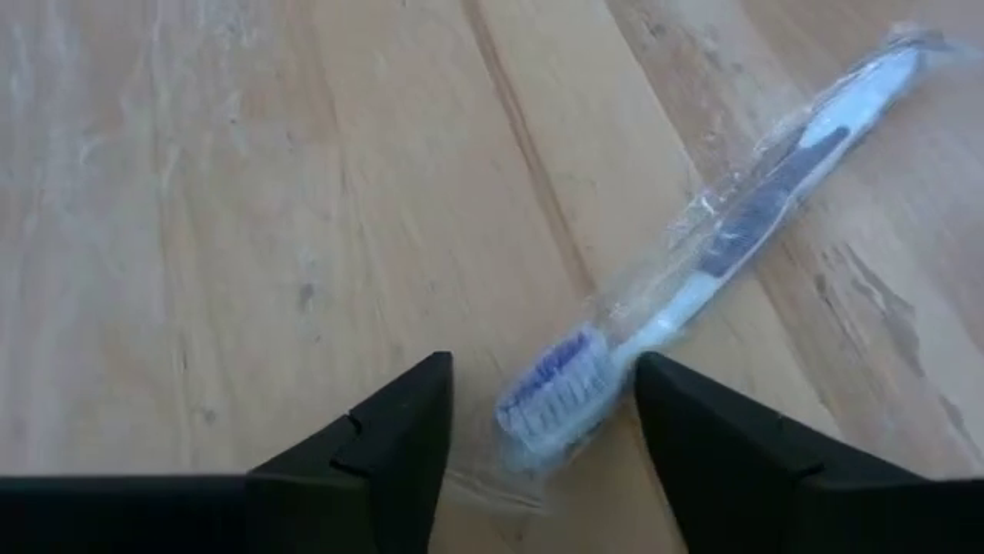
left-right and up-down from the gripper's centerline to the wrapped toothbrush at pixel (x=723, y=262) - 42 mm to the right and 21 mm up
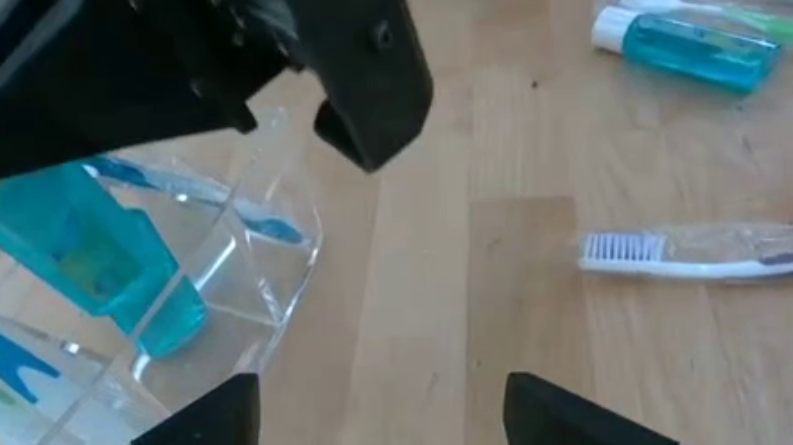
left-right and up-down from the gripper's centerline to the teal tube at pixel (x=87, y=248) - 93 mm to the left and 1 mm up
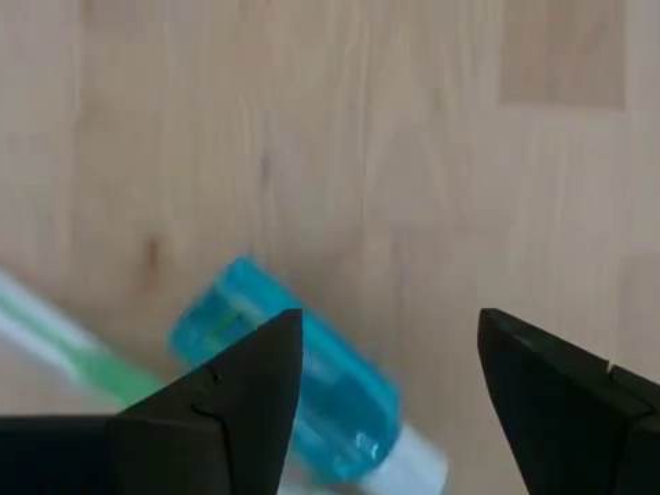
left-right and up-down from the gripper's centerline to the teal cylindrical tube at pixel (x=343, y=398) - 12 mm to the left and 31 mm down
